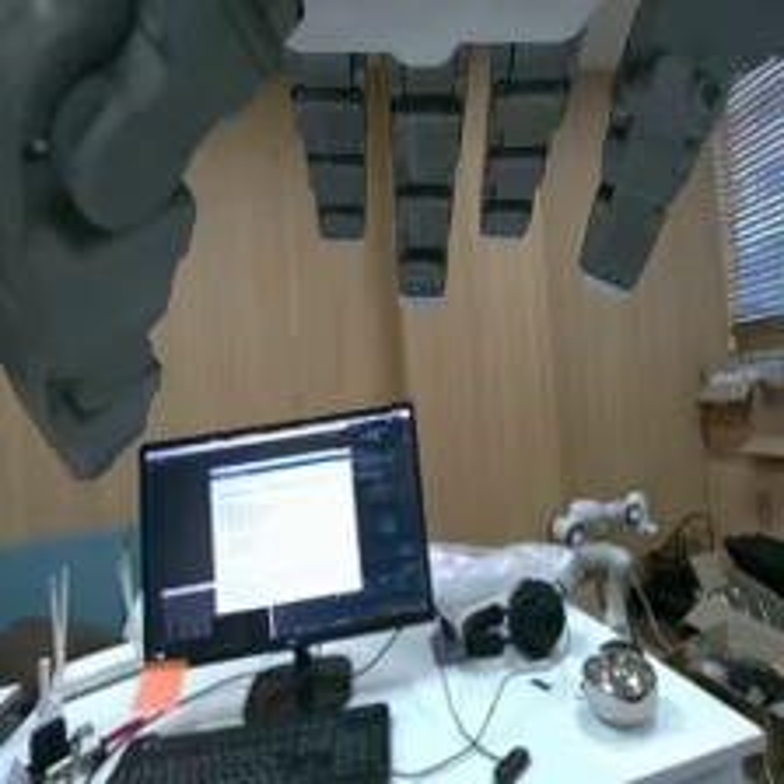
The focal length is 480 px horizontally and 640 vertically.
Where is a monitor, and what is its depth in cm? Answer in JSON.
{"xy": [299, 533], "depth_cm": 93.4}
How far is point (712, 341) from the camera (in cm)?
322.7
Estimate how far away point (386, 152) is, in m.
2.781
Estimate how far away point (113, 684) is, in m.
1.073
